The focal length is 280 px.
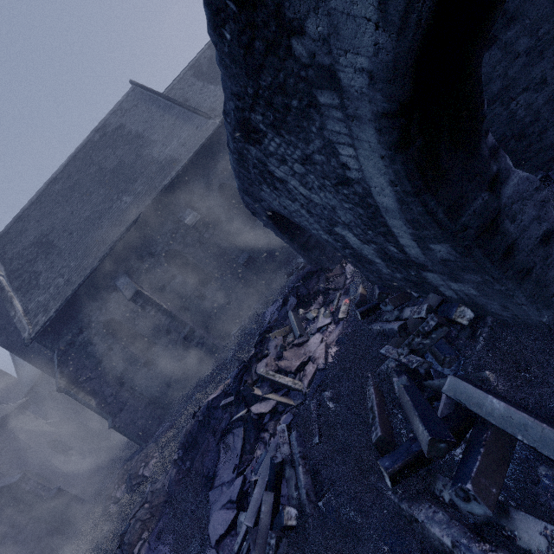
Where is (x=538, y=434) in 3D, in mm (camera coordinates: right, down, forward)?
(2088, 1253, 2209)

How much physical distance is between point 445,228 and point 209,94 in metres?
16.6

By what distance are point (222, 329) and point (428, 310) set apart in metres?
11.8

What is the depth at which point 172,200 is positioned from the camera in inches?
534

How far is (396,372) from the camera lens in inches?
155

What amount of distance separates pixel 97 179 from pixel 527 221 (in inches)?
698

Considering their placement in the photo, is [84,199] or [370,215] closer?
[370,215]

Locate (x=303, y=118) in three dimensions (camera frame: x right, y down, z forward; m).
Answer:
(0.24, -1.42, 2.48)

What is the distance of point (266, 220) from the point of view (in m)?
8.17

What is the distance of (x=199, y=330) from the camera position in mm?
13219

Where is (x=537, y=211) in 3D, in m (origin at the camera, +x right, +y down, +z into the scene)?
(2.29, -0.58, 2.44)

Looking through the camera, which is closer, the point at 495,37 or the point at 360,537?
the point at 360,537

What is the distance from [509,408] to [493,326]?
1135mm

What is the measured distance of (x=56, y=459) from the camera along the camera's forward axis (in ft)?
58.7

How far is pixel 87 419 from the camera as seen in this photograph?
2116 centimetres

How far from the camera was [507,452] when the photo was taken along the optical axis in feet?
7.91

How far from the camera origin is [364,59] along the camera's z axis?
5.09ft

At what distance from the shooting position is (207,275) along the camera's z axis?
571 inches

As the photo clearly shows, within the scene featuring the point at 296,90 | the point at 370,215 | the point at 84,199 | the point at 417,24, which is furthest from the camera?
the point at 84,199

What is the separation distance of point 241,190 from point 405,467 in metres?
6.13

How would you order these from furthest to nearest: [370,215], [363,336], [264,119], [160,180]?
[160,180] > [363,336] > [370,215] > [264,119]

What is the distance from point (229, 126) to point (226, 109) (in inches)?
10.5

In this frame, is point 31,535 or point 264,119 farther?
point 31,535
